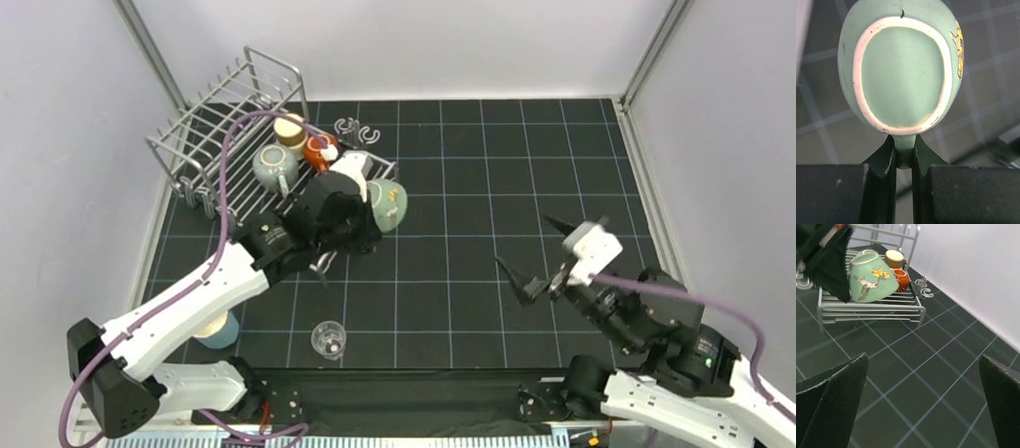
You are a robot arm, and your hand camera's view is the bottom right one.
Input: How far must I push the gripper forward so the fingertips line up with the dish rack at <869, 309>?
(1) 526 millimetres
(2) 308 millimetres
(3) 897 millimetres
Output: (2)
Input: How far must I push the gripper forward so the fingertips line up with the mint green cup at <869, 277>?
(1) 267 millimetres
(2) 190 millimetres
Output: (2)
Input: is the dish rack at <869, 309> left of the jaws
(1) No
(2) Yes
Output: (2)
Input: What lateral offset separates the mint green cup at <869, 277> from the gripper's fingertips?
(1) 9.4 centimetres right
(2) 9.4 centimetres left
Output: (2)
